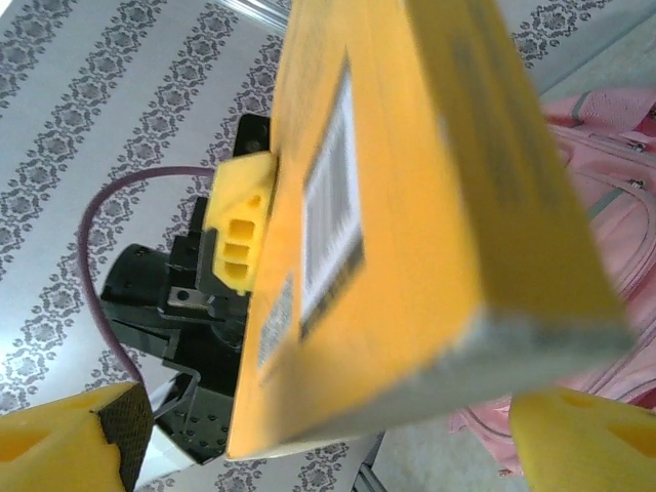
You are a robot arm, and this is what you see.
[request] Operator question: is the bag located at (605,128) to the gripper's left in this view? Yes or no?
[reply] no
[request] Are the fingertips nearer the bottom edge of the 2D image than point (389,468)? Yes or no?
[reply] no
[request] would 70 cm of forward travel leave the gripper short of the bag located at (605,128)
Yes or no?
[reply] no
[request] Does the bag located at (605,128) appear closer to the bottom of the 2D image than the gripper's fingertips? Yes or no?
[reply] no
